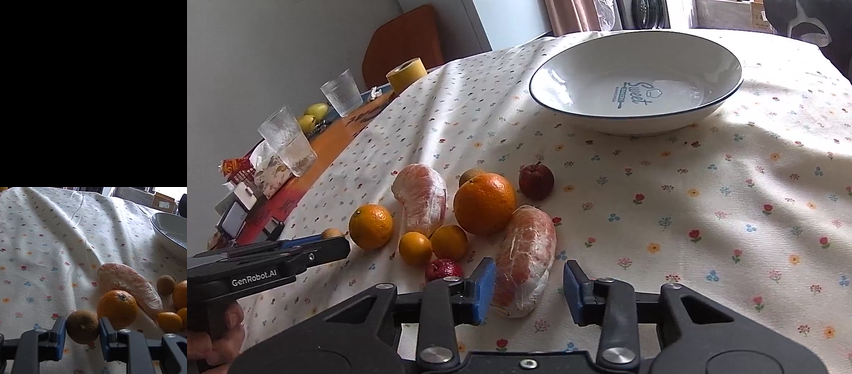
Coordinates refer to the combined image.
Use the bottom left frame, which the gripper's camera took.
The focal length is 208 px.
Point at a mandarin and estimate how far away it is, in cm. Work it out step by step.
Position in the image: (116, 307)
Edge pixels: (100, 298), (135, 319)
Span in pixels = sqrt((135 - 100)^2 + (319 - 298)^2) = 41 px
Actual span: about 3.9 cm
Distance from the camera = focal length * actual span / span in pixels = 208 * 3.9 / 41 = 19.8 cm
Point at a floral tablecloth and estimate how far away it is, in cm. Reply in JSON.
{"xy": [19, 253], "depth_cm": 26.3}
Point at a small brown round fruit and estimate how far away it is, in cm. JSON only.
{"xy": [82, 327], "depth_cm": 13.2}
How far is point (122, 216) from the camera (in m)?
0.445
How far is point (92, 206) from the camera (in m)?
0.478
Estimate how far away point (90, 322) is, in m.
0.134
